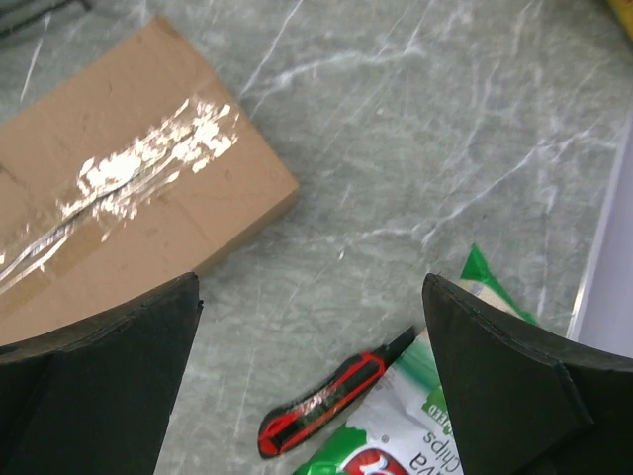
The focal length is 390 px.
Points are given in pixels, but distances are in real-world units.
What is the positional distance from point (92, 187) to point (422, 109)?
313 mm

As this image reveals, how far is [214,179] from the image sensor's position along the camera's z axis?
0.918ft

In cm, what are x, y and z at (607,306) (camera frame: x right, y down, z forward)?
(31.1, 7.8, 42.1)

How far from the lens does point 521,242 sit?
412mm

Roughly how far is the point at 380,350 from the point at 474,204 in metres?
0.180

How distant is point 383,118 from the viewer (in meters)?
0.401

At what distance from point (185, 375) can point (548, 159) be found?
437 mm

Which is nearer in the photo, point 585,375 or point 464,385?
point 585,375

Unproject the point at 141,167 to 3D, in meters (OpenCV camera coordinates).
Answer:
(-0.130, -0.048, 0.276)

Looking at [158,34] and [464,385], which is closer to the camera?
[464,385]

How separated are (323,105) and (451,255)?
0.665 feet

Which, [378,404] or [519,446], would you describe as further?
[378,404]

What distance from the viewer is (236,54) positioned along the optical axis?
387 millimetres

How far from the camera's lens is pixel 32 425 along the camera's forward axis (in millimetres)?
64

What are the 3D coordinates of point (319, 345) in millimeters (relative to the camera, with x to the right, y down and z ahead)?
(-4, 110, 388)

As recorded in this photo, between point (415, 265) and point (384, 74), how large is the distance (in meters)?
0.200

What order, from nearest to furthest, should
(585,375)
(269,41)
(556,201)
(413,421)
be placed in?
1. (585,375)
2. (413,421)
3. (269,41)
4. (556,201)

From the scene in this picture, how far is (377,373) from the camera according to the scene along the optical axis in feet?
1.238

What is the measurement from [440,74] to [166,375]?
0.398 metres

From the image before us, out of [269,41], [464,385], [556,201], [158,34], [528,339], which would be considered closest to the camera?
[528,339]

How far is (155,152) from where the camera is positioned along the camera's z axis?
277 millimetres

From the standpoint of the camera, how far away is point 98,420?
8.3 centimetres

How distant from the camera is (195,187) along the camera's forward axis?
27.9 cm
